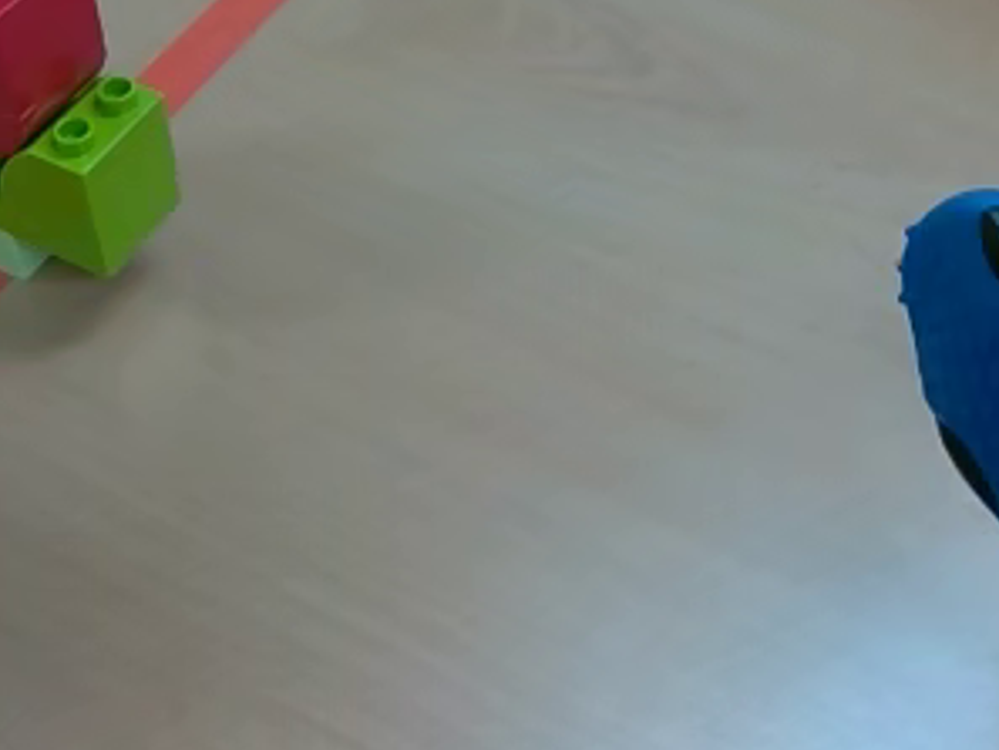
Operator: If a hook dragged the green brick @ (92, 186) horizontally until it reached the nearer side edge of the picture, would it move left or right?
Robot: left
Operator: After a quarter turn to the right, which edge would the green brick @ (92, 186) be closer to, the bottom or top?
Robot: top
